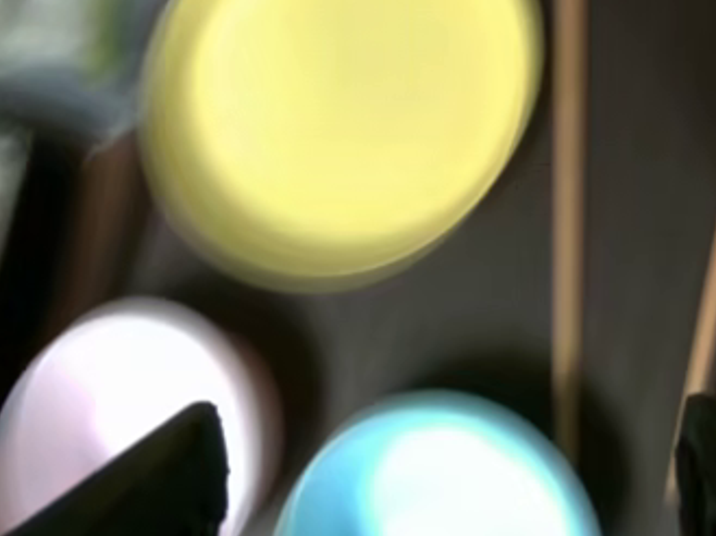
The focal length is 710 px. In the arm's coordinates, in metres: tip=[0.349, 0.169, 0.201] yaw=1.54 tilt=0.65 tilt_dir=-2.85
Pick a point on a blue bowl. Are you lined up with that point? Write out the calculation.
Blue bowl: pixel (434, 510)
Going straight down, the gripper lands at: (556, 376)
Error right in the image: about -0.051 m
Error up in the image: about -0.056 m
Image right, in the arm's axes = (cos(yaw), sin(yaw)) = (cos(1.54), sin(1.54)) = (0.031, 1.000)
Image up, in the arm's axes = (-sin(yaw), cos(yaw)) = (-1.000, 0.031)
Move = error right * image right + error up * image up = -0.051 * (0.031, 1.000) + (-0.056) * (-1.000, 0.031) = (0.054, -0.053) m
Goal = tip + move = (0.349, 0.169) + (0.054, -0.053) = (0.403, 0.116) m
Length of the move = sqrt(0.054^2 + (-0.053)^2) = 0.076 m
Lined up (within 0.02 m)? 0.076 >= 0.02, so no
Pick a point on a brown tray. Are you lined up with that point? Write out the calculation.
Brown tray: pixel (649, 140)
Going straight down, the gripper lands at: (556, 376)
Error right in the image: about 0.042 m
Error up in the image: about 0.097 m
Image right, in the arm's axes = (cos(yaw), sin(yaw)) = (cos(1.54), sin(1.54)) = (0.031, 1.000)
Image up, in the arm's axes = (-sin(yaw), cos(yaw)) = (-1.000, 0.031)
Move = error right * image right + error up * image up = 0.042 * (0.031, 1.000) + 0.097 * (-1.000, 0.031) = (-0.096, 0.045) m
Goal = tip + move = (0.349, 0.169) + (-0.096, 0.045) = (0.253, 0.214) m
Length of the move = sqrt((-0.096)^2 + 0.045^2) = 0.106 m
Lined up (within 0.02 m)? 0.106 >= 0.02, so no
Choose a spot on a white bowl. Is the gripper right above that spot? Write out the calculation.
White bowl: pixel (131, 412)
Going straight down, the gripper lands at: (556, 376)
Error right in the image: about -0.194 m
Error up in the image: about -0.021 m
Image right, in the arm's axes = (cos(yaw), sin(yaw)) = (cos(1.54), sin(1.54)) = (0.031, 1.000)
Image up, in the arm's axes = (-sin(yaw), cos(yaw)) = (-1.000, 0.031)
Move = error right * image right + error up * image up = -0.194 * (0.031, 1.000) + (-0.021) * (-1.000, 0.031) = (0.015, -0.195) m
Goal = tip + move = (0.349, 0.169) + (0.015, -0.195) = (0.364, -0.026) m
Length of the move = sqrt(0.015^2 + (-0.195)^2) = 0.196 m
Lined up (within 0.02 m)? 0.196 >= 0.02, so no
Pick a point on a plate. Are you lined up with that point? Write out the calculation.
Plate: pixel (340, 75)
Going straight down, the gripper lands at: (556, 376)
Error right in the image: about -0.097 m
Error up in the image: about 0.137 m
Image right, in the arm's axes = (cos(yaw), sin(yaw)) = (cos(1.54), sin(1.54)) = (0.031, 1.000)
Image up, in the arm's axes = (-sin(yaw), cos(yaw)) = (-1.000, 0.031)
Move = error right * image right + error up * image up = -0.097 * (0.031, 1.000) + 0.137 * (-1.000, 0.031) = (-0.140, -0.093) m
Goal = tip + move = (0.349, 0.169) + (-0.140, -0.093) = (0.209, 0.076) m
Length of the move = sqrt((-0.140)^2 + (-0.093)^2) = 0.168 m
Lined up (within 0.02 m)? 0.168 >= 0.02, so no
